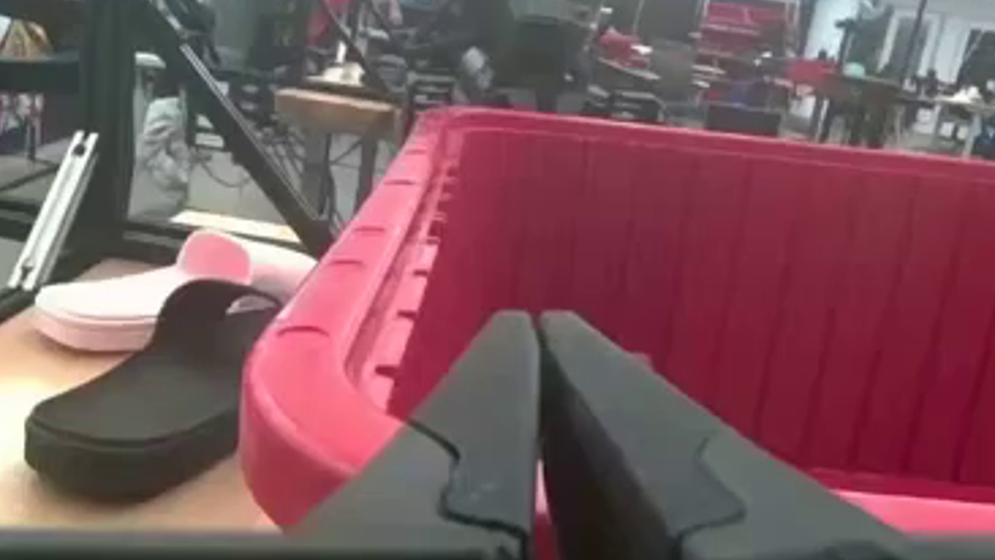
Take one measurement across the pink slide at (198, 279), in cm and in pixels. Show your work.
Physical size ~ 18.9 cm
Edges: (41, 332), (287, 250)
Size in the image = sqrt((287 - 41)**2 + (332 - 250)**2) = 259 px
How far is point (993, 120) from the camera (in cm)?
462.6
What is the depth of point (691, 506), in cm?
6.6
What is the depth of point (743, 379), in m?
0.545
